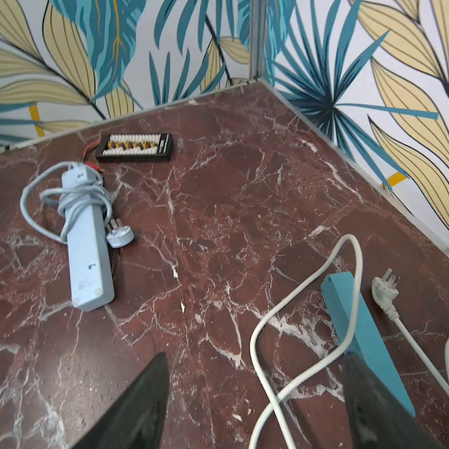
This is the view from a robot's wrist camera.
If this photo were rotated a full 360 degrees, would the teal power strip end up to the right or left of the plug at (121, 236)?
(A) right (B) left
A
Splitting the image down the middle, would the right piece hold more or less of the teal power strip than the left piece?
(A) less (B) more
B
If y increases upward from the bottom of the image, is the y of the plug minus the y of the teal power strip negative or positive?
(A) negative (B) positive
B
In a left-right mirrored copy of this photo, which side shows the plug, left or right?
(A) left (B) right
B
